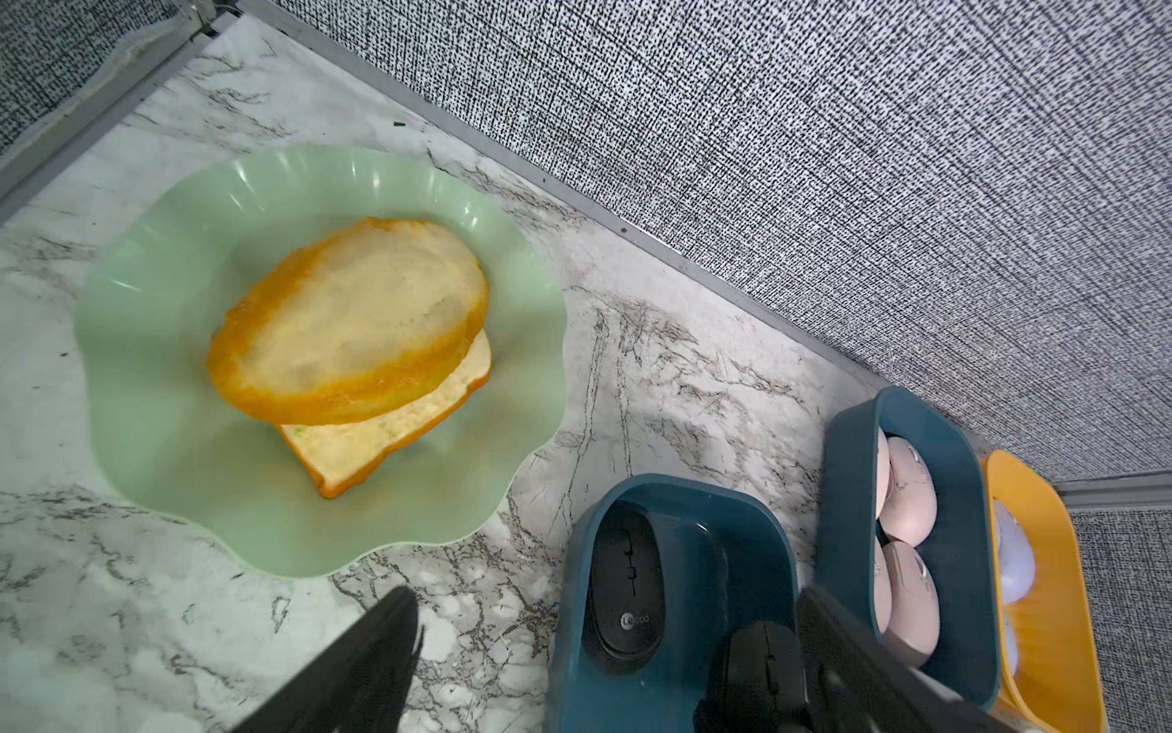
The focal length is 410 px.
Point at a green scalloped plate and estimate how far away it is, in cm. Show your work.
Location: (159, 382)
Endpoints: (294, 143), (354, 560)
Apparent size = sqrt((354 - 294)**2 + (560 - 143)**2) = 421 px
Actual size ~ 21.4 cm
Distance = focal length * actual size / apparent size = 410 * 21.4 / 421 = 20.8 cm
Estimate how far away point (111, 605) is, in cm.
19.5
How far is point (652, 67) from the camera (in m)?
0.316
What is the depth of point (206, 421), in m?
0.203
